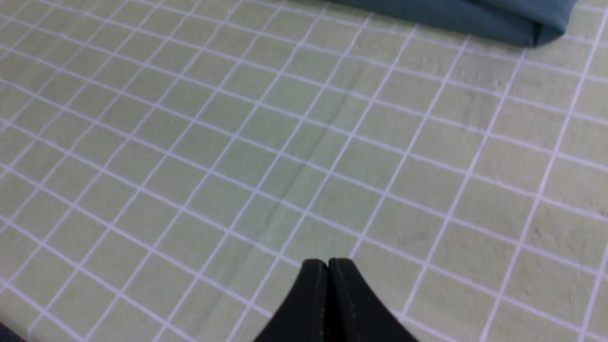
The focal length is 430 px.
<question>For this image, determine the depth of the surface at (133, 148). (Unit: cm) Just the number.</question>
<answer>39.3</answer>
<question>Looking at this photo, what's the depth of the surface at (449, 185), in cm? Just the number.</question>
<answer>31.1</answer>
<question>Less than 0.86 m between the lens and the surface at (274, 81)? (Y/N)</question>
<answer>Y</answer>
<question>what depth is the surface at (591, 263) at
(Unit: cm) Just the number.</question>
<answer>26.8</answer>
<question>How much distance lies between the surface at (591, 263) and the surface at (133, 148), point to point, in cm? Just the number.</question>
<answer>36.7</answer>
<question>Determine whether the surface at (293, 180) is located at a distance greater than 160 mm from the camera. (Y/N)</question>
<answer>Y</answer>
